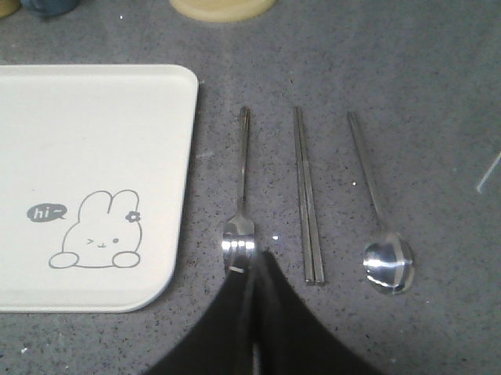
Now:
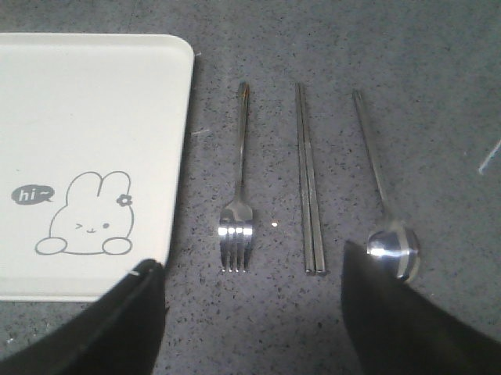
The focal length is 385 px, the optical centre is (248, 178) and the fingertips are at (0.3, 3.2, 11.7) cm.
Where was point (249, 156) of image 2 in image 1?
[250, 174]
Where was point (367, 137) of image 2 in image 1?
[362, 156]
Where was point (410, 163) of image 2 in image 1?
[403, 179]
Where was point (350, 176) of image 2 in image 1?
[346, 191]
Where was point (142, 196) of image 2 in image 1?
[149, 213]
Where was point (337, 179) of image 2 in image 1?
[334, 194]
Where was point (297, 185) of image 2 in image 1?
[297, 200]
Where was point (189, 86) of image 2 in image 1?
[194, 111]
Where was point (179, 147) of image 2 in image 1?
[185, 167]
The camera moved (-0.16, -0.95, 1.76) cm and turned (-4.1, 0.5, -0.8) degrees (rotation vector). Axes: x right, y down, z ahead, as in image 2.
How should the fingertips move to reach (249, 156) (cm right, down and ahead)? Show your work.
In image 1: (250, 174)
Lens distortion: small
With the camera's turn undone = (250, 174) rotated by (4.1, -0.5, 0.8) degrees = (247, 146)
Parallax in y = 146 - 156 = -10 px
Pixels from centre = 146 - 178 = -32 px
Depth = (focal length · move down - pixels from centre · move ahead) / parallax = (385 · (-0.95) - (-32) · 1.76) / (-10) = (-365.75 - (-56.32)) / (-10) = -309.43 / (-10) = 30.9 cm
Right of the camera = (x - centre x) · depth / focal length = (249 - 248) · 30.9 / 385 = 0.1 cm
Down from the camera = (y - centre y) · depth / focal length = (156 - 178) · 30.9 / 385 = -1.8 cm
From the fingertips = (right, down, depth) - fingertips = (0.1, -1.8, 30.9) - (0.3, 3.2, 11.7) = (-0.2, -5.0, 19.2) cm
Between the fingers? no
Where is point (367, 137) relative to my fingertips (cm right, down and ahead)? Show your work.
In image 1: (362, 156)
Lens distortion: small
With the camera's turn undone = (362, 156) rotated by (4.1, -0.5, 0.8) degrees = (360, 130)
Parallax in x = 360 - 367 = -7 px, too small to triangulate
Estimated depth ≈ 32.5 cm
Right of the camera = (x - centre x) · depth / focal length = (367 - 248) · 32.5 / 385 = 10.0 cm
Down from the camera = (y - centre y) · depth / focal length = (137 - 178) · 32.5 / 385 = -3.5 cm
From the fingertips = (right, down, depth) - fingertips = (10.0, -3.5, 32.5) - (0.3, 3.2, 11.7) = (9.7, -6.7, 20.8) cm
Between the fingers? no
